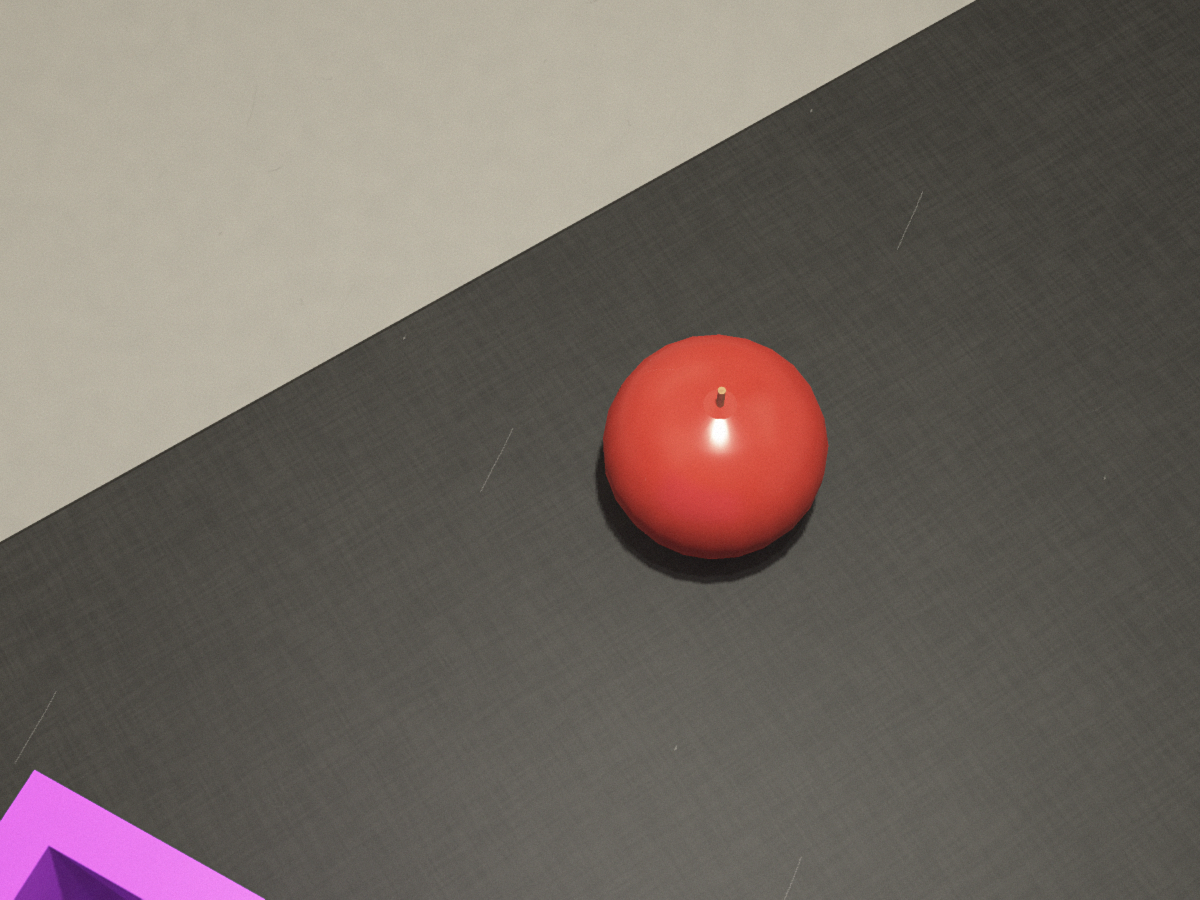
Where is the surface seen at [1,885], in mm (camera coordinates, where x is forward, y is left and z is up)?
(427, 136, -99)

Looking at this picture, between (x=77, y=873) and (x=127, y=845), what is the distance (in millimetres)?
34

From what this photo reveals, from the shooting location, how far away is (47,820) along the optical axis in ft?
1.418

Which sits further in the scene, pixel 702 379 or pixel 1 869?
pixel 702 379

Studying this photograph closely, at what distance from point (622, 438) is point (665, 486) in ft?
0.073

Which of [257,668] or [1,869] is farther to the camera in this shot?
[257,668]

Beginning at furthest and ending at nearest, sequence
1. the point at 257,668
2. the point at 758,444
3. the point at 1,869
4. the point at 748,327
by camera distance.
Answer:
the point at 748,327 > the point at 257,668 > the point at 758,444 > the point at 1,869

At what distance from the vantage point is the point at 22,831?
0.431 m

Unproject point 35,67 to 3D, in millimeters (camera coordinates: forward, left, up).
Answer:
(1507, 452, 306)

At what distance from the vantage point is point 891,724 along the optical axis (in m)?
0.613

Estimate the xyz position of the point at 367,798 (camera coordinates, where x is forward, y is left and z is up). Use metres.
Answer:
(0.605, 0.075, -0.112)

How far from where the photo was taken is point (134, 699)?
2.029 ft

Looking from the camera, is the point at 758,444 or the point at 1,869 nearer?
the point at 1,869

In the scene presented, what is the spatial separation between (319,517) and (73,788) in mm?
119

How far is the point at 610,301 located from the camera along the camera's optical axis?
2.213 feet

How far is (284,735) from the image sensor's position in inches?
24.15

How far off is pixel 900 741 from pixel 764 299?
16.6 centimetres

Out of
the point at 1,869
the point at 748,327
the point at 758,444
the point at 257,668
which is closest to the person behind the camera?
the point at 1,869

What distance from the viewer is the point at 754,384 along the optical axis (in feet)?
1.931

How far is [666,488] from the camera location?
58.6 cm

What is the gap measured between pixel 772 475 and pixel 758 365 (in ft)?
0.119

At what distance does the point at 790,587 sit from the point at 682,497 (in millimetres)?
68

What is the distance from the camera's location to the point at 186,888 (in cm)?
42.6
